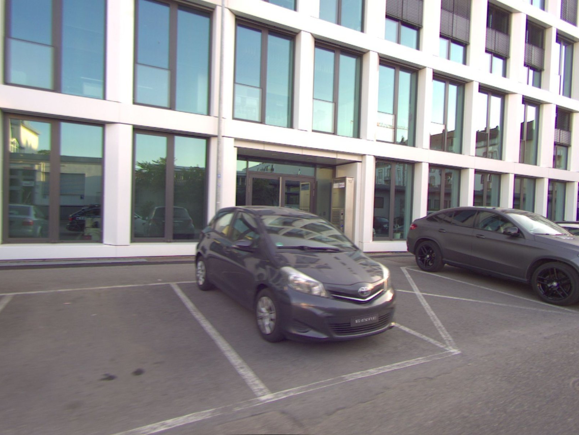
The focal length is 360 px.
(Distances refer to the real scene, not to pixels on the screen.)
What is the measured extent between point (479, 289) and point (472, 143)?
9583 mm

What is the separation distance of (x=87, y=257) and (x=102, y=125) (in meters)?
3.12

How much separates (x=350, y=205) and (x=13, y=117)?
985 centimetres

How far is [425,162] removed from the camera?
14082 mm

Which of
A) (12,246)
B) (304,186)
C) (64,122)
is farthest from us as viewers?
(304,186)

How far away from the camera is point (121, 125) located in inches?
340

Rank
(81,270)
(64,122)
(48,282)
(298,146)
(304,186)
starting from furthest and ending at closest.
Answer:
(304,186), (298,146), (64,122), (81,270), (48,282)

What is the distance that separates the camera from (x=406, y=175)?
14.1m

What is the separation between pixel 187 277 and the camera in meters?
7.07

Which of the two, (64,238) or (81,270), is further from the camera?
(64,238)

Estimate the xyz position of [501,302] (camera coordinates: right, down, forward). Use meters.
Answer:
(3.81, 1.46, 6.60)

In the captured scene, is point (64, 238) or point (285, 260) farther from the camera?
point (64, 238)

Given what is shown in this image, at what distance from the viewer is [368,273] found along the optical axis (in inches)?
168

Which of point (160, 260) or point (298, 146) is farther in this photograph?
point (298, 146)

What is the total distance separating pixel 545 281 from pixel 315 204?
8665mm

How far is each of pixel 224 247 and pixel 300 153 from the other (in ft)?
22.5

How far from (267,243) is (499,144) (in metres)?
16.0

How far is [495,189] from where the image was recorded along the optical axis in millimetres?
16663

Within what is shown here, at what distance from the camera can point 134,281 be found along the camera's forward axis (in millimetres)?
6489

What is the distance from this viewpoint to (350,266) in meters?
4.24

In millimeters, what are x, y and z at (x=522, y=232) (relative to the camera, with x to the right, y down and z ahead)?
(4678, 295, 7396)

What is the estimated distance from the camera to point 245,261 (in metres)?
4.43

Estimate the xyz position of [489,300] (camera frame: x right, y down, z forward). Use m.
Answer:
(3.62, 1.45, 6.65)
